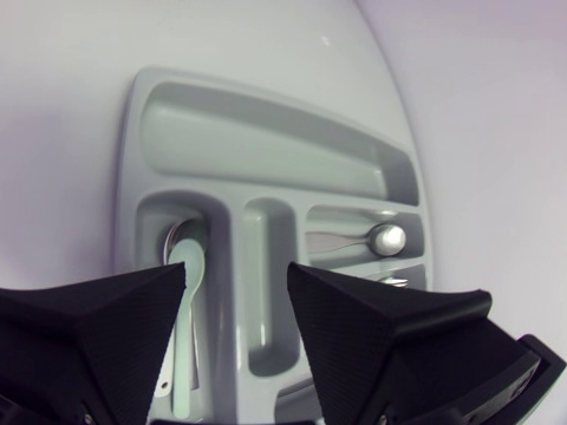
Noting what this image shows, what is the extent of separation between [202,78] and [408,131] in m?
0.498

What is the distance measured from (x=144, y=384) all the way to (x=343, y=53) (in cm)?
51.1

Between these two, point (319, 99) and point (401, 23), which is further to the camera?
point (401, 23)

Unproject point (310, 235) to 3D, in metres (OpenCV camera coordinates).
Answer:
(0.026, 0.022, 0.261)

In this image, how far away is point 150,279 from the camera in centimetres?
7.7

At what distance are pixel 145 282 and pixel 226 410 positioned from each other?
14.0 cm

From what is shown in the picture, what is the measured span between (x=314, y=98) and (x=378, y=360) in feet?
1.048

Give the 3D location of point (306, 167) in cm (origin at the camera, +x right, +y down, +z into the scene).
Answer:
(2.5, -4.7, 27.8)

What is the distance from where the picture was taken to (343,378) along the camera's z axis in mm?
71

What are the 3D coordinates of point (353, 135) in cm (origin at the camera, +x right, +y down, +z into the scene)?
(7.8, -8.2, 27.6)

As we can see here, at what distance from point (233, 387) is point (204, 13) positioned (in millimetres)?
353

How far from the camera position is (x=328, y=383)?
79 millimetres

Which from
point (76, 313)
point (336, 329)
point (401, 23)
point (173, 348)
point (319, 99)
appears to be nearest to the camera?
point (76, 313)

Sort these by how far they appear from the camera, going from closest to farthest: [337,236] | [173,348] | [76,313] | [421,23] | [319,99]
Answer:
1. [76,313]
2. [173,348]
3. [337,236]
4. [319,99]
5. [421,23]

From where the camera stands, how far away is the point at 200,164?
198 mm

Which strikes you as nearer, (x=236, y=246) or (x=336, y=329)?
(x=336, y=329)

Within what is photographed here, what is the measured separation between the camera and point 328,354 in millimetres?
81

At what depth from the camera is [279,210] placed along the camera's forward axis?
0.197 m

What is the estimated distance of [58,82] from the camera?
0.128 metres

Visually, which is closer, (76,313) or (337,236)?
(76,313)

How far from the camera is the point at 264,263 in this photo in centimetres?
20.6

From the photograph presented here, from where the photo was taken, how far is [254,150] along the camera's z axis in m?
0.237

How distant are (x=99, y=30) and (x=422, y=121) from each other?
61.6 cm
